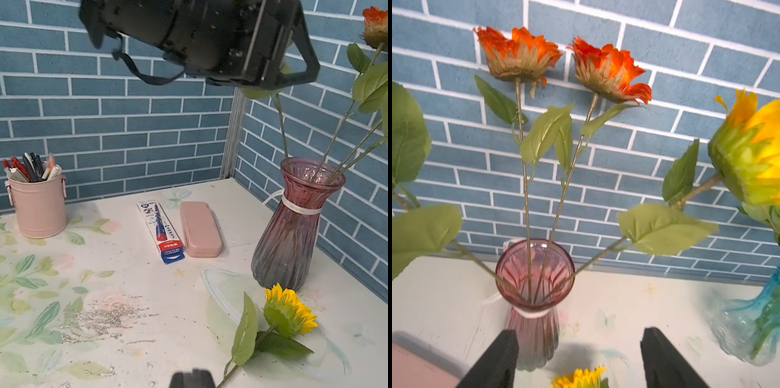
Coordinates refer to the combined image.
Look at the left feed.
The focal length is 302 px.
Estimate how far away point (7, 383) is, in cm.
37.8
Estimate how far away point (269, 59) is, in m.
0.241
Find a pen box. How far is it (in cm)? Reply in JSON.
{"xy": [162, 230], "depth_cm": 64.4}
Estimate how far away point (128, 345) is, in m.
0.440
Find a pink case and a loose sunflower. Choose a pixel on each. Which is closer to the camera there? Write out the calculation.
Pink case: pixel (200, 228), depth ~ 64.4 cm
Loose sunflower: pixel (290, 309), depth ~ 45.5 cm
Comparison: 45.5 < 64.4
Closer: loose sunflower
